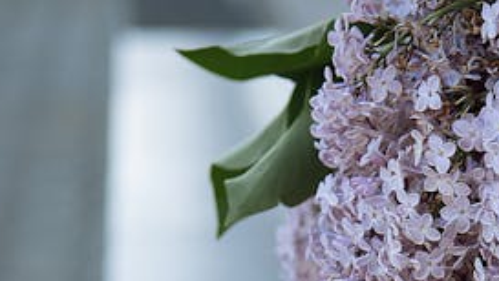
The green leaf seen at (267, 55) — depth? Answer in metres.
Approx. 1.102 metres
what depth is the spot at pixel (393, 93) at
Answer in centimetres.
Approx. 103.4 centimetres
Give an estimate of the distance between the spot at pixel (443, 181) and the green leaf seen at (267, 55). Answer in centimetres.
Approx. 13.3 centimetres
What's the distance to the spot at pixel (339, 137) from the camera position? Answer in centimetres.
Approx. 104.5 centimetres
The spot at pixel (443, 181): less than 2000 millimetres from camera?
Yes
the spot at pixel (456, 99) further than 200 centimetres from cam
No
